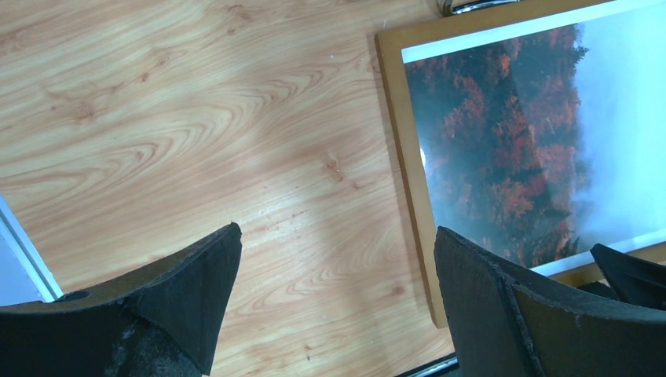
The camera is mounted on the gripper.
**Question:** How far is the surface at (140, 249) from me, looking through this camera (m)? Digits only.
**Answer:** 0.365

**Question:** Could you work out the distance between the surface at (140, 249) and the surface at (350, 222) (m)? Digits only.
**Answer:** 0.232

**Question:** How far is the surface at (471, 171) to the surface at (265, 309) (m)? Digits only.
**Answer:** 0.288

